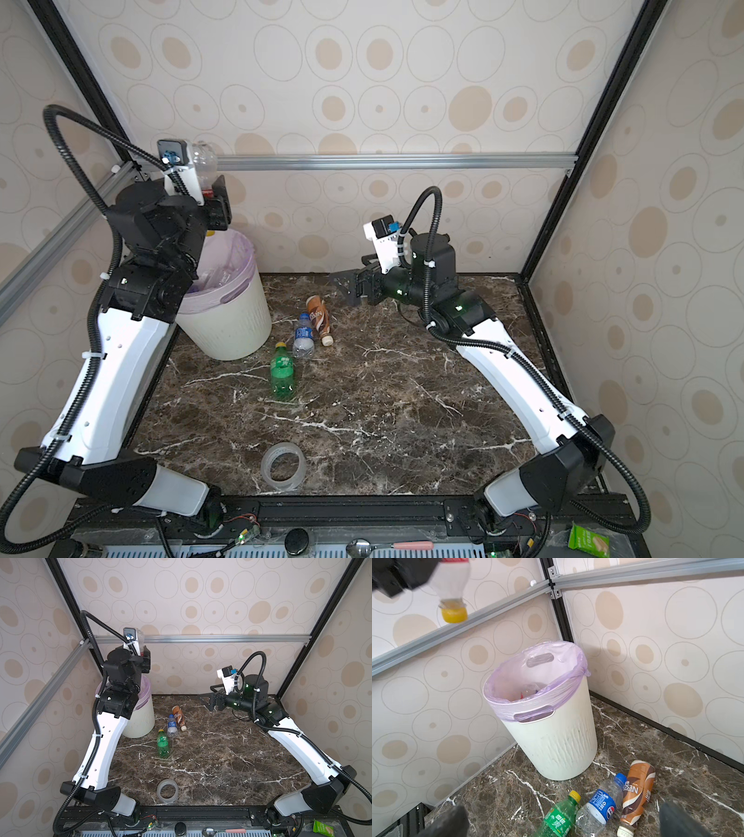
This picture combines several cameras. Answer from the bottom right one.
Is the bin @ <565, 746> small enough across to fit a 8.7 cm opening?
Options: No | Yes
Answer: No
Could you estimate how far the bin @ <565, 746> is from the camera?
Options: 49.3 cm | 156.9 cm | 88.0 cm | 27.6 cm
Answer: 49.3 cm
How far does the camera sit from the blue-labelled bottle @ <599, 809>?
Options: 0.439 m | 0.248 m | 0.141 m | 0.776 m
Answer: 0.439 m
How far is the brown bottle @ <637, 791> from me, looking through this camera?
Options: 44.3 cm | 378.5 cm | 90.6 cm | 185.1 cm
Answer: 44.3 cm
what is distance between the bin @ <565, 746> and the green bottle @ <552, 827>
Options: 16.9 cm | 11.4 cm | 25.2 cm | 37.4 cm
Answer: 16.9 cm
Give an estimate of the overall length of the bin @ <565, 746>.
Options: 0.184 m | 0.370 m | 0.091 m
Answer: 0.370 m
